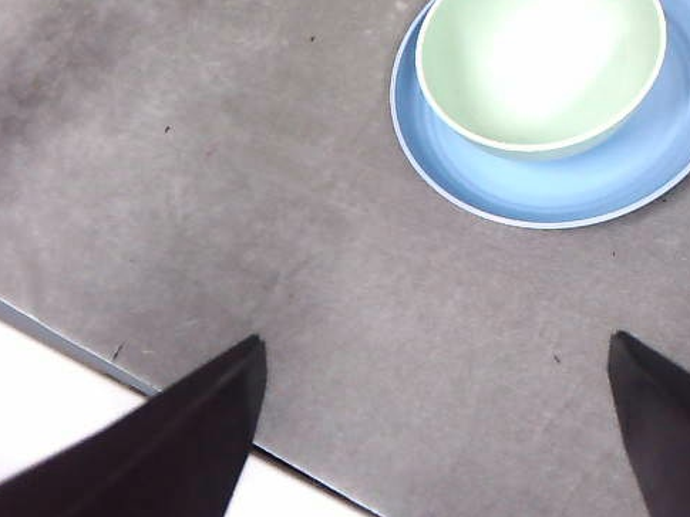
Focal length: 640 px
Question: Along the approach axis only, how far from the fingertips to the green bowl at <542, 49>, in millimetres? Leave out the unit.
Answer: 323

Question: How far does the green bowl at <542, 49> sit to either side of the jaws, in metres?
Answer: right: 0.069

